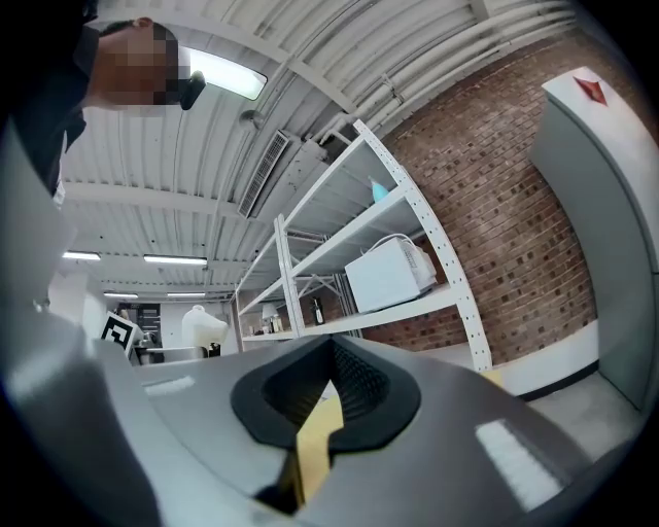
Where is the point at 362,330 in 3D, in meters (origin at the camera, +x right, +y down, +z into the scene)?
(0.261, 0.678, 1.355)

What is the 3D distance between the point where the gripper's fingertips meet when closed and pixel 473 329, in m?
0.509

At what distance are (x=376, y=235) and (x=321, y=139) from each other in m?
1.188

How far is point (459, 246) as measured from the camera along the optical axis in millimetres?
881

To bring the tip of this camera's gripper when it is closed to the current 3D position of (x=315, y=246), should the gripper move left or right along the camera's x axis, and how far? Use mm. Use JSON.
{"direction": "left", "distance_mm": 210}

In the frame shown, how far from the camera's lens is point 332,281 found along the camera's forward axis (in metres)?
1.521

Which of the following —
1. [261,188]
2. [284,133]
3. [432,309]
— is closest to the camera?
[432,309]

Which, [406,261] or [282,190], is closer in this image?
[406,261]

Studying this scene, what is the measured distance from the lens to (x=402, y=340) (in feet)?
3.581

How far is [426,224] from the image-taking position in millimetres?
471

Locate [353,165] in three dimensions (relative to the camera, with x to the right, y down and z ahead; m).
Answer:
(0.113, -0.559, 0.851)

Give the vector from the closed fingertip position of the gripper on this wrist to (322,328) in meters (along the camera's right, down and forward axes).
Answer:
(-0.059, 0.337, 0.702)

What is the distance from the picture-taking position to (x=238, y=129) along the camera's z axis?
1.114m

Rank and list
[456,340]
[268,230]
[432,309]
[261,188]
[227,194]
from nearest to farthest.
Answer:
[432,309]
[456,340]
[261,188]
[227,194]
[268,230]

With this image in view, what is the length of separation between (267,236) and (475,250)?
10.494ft

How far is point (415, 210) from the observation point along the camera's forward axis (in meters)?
0.498

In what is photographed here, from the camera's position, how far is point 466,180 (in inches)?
32.72

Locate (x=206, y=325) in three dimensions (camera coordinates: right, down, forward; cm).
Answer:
(-19.5, 10.3, 18.6)

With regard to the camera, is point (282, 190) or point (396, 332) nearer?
point (396, 332)

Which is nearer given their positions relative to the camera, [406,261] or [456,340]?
[406,261]

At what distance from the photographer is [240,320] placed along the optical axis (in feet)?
7.387

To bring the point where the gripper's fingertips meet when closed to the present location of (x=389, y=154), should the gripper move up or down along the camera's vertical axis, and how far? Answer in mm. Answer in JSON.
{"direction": "up", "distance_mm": 497}

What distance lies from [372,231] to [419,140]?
41.98 inches

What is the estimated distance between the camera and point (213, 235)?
232.5 centimetres

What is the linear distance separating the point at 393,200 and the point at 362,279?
0.352 m

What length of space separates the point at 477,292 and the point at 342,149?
1.780 meters

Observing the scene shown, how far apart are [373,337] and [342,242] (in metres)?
0.987
